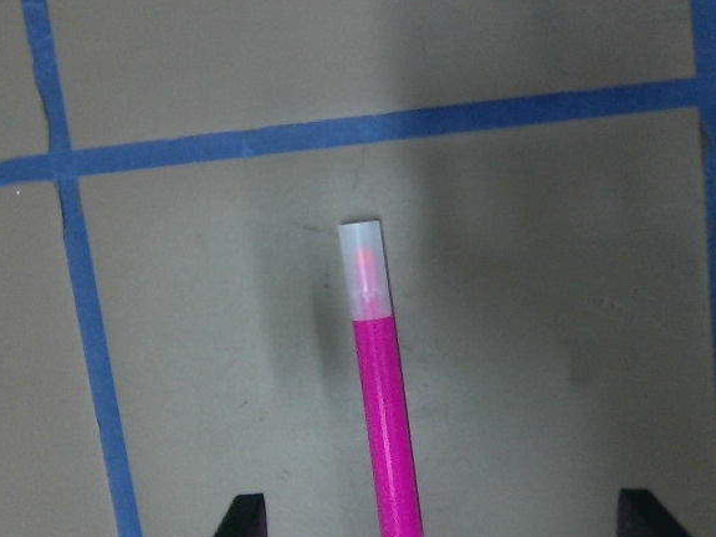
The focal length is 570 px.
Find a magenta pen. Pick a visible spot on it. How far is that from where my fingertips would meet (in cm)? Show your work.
Where the fingertips would meet: pixel (438, 504), depth ≈ 16.0 cm
Magenta pen: pixel (387, 433), depth ≈ 20.6 cm
Forward = object depth − fingertip depth = 20.6 − 16.0 = 4.6 cm
Right of the fingertips ≈ -1.5 cm
Down from the fingertips ≈ -0.9 cm
Total distance = √(forward² + right² + down²) = √(4.6² + (-1.5)² + (-0.9)²) = 4.9 cm
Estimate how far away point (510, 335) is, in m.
0.205
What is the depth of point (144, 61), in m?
0.200
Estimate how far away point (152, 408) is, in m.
0.218
